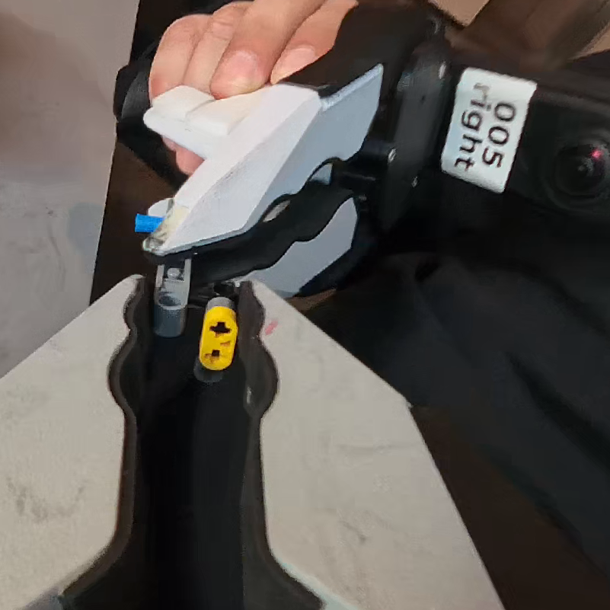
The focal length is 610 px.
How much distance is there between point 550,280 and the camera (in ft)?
0.942

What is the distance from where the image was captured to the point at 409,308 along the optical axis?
303mm

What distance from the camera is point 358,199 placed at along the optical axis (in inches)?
9.21

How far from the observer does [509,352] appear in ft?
0.870

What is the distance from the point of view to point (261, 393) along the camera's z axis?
10.7 centimetres

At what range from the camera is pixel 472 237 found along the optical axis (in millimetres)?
349

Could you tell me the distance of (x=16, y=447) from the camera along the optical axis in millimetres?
79
